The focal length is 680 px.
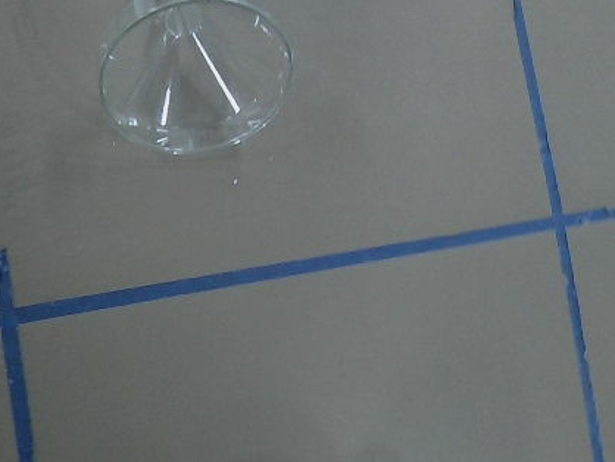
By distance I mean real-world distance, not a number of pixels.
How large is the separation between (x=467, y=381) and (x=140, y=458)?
0.772 ft

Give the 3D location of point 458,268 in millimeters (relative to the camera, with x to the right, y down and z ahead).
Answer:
(110, 28, 504)

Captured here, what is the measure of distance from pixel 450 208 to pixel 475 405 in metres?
0.145

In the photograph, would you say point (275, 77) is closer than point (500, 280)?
Yes

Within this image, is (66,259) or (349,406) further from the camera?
(349,406)

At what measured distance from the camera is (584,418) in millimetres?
528

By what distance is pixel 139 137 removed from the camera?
435 millimetres

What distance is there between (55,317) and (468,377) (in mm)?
289

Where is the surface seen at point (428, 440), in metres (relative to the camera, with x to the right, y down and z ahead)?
(0.086, 0.148, 0.482)

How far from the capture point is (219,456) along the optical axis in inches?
16.97

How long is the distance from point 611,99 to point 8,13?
1.498 feet

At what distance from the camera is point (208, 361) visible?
43.4cm

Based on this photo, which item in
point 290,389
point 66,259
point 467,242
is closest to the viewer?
point 66,259

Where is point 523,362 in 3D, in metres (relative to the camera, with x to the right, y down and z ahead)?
(0.161, 0.099, 0.515)

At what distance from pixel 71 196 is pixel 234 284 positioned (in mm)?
116

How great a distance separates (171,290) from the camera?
0.431m

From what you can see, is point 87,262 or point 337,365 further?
point 337,365

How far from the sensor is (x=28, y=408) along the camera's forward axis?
15.58 inches

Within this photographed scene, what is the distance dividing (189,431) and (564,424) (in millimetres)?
286

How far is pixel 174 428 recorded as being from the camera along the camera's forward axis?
42.3 cm

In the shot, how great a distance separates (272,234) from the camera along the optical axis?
0.458m

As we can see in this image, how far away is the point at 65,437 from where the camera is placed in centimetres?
40.1

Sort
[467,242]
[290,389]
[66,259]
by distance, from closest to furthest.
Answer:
[66,259]
[290,389]
[467,242]
